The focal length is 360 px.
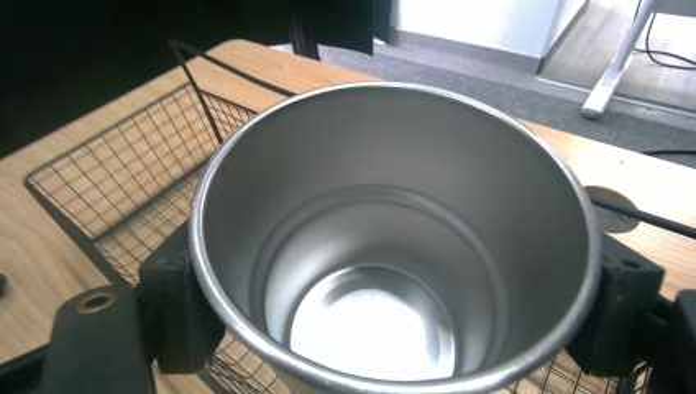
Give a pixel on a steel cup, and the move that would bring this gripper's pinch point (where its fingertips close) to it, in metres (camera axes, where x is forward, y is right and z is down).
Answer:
(394, 247), offset (0.019, 0.009, 0.012)

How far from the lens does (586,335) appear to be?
7.1cm

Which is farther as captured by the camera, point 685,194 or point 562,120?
point 562,120

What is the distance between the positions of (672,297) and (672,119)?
162.4cm

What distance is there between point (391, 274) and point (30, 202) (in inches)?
15.61

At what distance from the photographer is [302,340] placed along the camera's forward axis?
0.113 m

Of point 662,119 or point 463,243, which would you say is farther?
point 662,119

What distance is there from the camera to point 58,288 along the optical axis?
279mm

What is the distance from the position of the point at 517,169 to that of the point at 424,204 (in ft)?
0.118

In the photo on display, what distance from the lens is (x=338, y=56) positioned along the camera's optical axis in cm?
201.0

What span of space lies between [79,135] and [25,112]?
2.561ft

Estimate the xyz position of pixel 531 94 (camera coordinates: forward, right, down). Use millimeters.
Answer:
(1596, 825, -459)

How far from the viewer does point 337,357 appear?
0.108 m

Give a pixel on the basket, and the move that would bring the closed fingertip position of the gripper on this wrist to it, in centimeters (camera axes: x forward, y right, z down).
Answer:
(115, 173), offset (25.6, -25.0, -3.1)

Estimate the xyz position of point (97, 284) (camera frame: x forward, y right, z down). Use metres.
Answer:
(0.277, -0.195, 0.069)

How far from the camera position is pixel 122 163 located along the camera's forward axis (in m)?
0.378

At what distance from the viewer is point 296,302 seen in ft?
0.399

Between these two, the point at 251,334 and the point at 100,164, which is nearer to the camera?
the point at 251,334

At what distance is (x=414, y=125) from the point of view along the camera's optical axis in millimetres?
103
